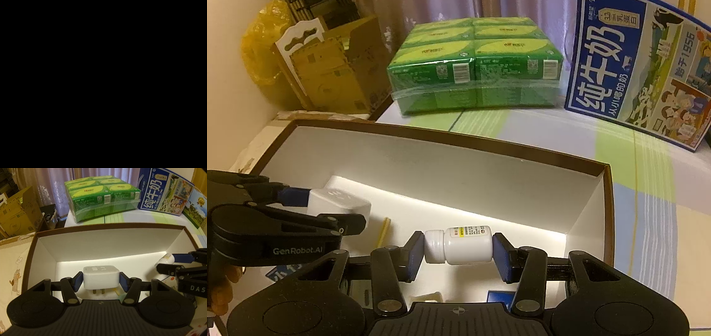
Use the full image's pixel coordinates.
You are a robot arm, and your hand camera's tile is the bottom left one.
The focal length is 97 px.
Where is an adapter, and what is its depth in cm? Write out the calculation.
Pixel: (101, 277)
Edges: (83, 278), (119, 276)
Size in pixels = √((119 - 83)² + (278 - 276)²) = 36 px
Physical size ≈ 5.1 cm
Distance = focal length · physical size / size in pixels = 97 · 5.1 / 36 = 13.7 cm
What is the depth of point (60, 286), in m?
0.089
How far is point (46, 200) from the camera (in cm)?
114.9
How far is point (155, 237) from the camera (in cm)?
19.6
